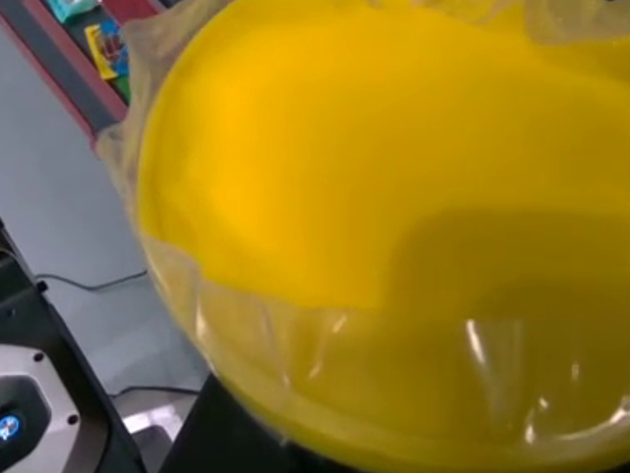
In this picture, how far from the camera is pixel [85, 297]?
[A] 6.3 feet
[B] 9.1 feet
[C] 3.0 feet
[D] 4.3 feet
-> [D] 4.3 feet
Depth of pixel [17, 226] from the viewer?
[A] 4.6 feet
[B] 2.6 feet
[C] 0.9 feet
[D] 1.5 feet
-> [A] 4.6 feet
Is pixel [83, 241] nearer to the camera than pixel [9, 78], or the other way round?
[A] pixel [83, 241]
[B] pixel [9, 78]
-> [A] pixel [83, 241]
